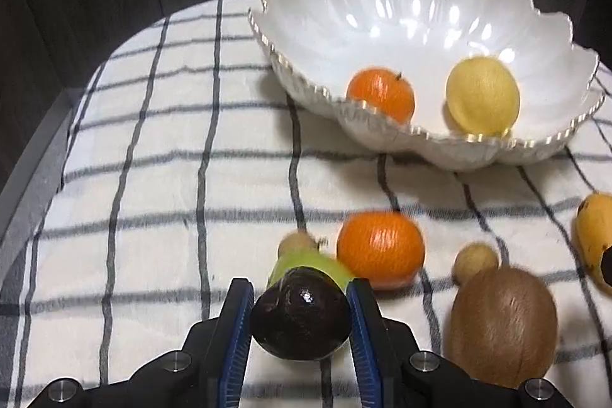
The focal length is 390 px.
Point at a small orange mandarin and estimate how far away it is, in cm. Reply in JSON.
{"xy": [382, 248], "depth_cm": 17.8}
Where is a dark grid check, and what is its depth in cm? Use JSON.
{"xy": [194, 163], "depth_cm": 25.9}
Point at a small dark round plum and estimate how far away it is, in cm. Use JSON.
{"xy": [302, 315], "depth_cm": 10.5}
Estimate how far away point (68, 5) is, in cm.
75.5
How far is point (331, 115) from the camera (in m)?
0.229
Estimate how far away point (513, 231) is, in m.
0.225
